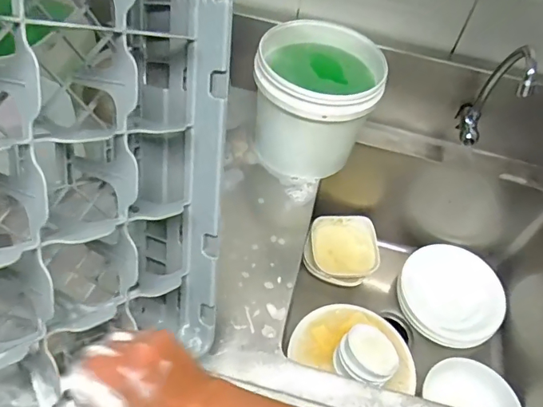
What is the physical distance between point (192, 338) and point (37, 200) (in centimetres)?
29.3

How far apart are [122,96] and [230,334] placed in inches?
15.09

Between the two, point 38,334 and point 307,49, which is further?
point 307,49

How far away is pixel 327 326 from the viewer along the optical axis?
1.00m

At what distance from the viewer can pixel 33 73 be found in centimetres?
35.5

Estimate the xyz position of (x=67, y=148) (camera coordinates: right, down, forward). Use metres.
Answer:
(-0.224, -0.060, 0.509)

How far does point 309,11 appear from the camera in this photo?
2.995 ft

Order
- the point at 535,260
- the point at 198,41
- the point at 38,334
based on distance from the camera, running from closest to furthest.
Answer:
the point at 38,334, the point at 198,41, the point at 535,260

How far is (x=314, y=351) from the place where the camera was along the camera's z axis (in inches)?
38.51

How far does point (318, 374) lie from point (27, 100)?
495 mm

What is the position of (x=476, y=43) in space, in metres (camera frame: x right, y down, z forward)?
(0.392, -0.306, 0.886)

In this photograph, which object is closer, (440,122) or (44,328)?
(44,328)

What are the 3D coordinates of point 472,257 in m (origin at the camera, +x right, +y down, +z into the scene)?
(0.481, 0.129, 1.108)

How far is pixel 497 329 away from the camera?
3.364 feet

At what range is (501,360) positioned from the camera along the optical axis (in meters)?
1.06

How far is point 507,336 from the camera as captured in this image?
1058mm

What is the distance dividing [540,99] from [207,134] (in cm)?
84.0

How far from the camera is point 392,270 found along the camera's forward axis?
3.905 ft

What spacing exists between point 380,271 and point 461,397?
37.3 centimetres

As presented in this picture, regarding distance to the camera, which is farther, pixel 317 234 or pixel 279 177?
pixel 317 234

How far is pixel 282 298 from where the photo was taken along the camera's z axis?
718mm

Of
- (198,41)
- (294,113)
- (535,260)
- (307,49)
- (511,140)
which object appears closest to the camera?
(198,41)

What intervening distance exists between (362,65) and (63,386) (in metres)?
0.67
